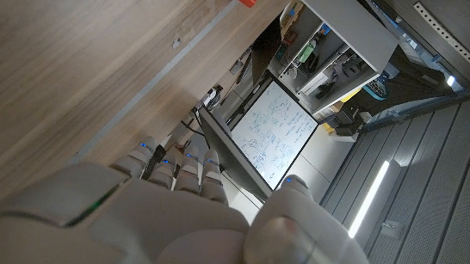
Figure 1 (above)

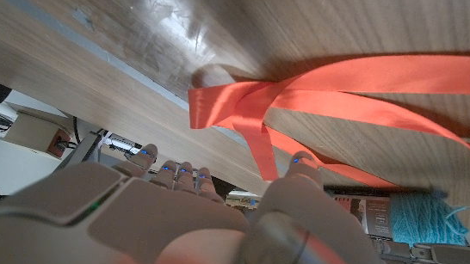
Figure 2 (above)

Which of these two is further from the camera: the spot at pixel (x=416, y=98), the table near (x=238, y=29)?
the spot at pixel (x=416, y=98)

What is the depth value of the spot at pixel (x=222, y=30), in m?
0.15m

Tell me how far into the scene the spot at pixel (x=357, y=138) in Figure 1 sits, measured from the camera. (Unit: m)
2.80m

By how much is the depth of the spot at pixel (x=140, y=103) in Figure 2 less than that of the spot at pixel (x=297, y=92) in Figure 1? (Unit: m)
2.21m

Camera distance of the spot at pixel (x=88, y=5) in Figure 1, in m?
0.14m

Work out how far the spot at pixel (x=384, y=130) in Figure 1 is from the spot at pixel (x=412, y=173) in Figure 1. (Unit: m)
0.91m

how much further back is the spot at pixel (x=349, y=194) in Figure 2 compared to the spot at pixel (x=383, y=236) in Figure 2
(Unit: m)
0.07m

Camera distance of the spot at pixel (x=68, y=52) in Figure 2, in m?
0.21m

